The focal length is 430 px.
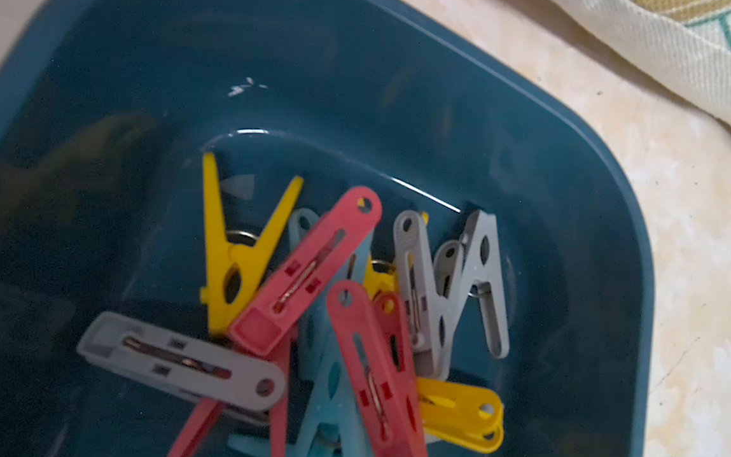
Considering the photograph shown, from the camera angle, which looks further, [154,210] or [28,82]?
[154,210]

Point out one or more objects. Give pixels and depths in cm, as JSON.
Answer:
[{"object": "dark teal storage box", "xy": [596, 202], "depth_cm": 13.6}]

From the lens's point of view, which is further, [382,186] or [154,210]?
[382,186]

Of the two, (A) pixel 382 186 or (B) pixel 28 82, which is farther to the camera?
(A) pixel 382 186

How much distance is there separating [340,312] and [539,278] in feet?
0.287

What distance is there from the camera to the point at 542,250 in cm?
16.4

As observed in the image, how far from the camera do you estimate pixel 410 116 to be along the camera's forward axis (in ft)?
0.494

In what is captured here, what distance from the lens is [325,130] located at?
16.7cm

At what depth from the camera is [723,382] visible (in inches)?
7.94

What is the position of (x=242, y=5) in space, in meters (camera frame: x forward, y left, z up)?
(0.123, 0.029, 0.052)

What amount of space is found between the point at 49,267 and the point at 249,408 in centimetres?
5.5

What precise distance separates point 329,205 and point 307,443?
78 millimetres

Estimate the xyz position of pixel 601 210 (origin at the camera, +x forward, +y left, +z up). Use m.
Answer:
(0.135, -0.081, 0.006)

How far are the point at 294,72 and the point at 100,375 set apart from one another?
0.331 ft

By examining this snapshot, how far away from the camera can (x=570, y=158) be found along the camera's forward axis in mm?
135

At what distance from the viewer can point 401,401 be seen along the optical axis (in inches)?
4.76

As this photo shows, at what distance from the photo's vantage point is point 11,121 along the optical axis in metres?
0.092

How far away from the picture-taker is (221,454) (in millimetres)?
139
